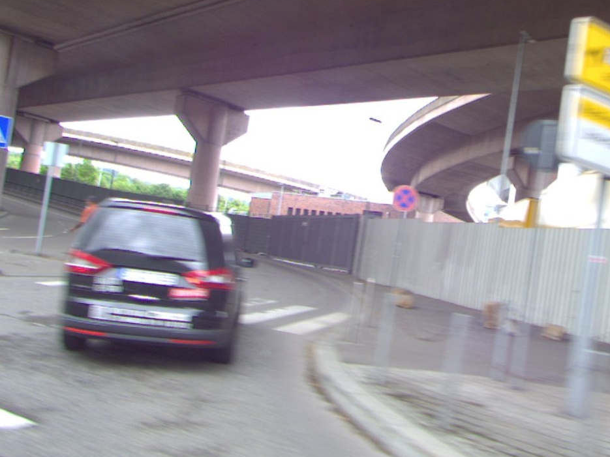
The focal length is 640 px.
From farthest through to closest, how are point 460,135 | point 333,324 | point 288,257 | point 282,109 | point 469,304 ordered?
1. point 460,135
2. point 282,109
3. point 288,257
4. point 469,304
5. point 333,324

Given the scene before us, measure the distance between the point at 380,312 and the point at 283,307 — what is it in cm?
254

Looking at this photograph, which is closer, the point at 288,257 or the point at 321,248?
the point at 321,248

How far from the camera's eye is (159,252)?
23.6 ft

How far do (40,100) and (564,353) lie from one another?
70301 millimetres

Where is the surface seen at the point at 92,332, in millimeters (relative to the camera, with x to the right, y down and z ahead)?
(-2003, 977, 6574)

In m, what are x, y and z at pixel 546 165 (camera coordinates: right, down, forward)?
(2.72, -0.69, 6.99)

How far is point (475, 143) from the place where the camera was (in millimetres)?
50842

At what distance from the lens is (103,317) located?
657 cm

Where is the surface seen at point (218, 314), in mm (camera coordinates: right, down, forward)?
(-865, 855, 6796)

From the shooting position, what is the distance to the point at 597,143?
5752 mm

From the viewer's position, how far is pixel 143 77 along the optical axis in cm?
5326

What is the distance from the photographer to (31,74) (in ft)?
136

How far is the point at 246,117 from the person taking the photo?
5021cm

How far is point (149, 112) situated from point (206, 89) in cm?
1611

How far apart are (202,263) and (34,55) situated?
1530 inches

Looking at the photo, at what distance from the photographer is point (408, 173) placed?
74.8 m

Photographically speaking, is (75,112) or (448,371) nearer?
(448,371)

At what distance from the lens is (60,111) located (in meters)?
71.8

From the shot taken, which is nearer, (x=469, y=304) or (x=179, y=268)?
(x=179, y=268)

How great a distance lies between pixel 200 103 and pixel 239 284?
41.9 meters

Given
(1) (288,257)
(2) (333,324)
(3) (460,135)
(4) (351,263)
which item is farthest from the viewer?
(3) (460,135)

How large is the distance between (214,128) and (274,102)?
5.47 metres
